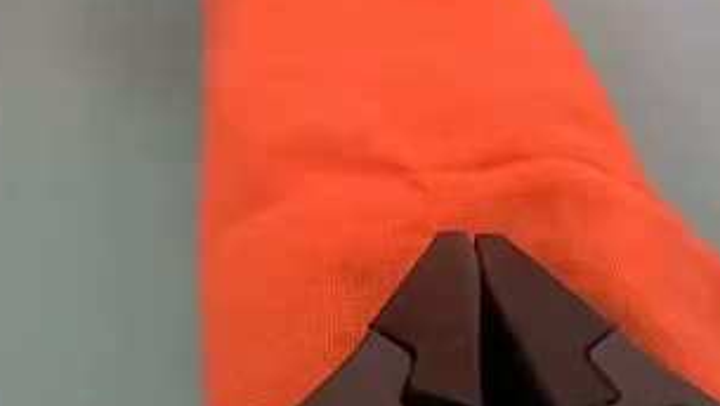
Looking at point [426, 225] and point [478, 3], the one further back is point [478, 3].
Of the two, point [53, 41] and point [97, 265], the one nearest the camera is point [97, 265].
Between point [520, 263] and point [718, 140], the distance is 4.4 inches.
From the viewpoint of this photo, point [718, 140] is 7.1 inches away.
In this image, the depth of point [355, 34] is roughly 6.8 inches.
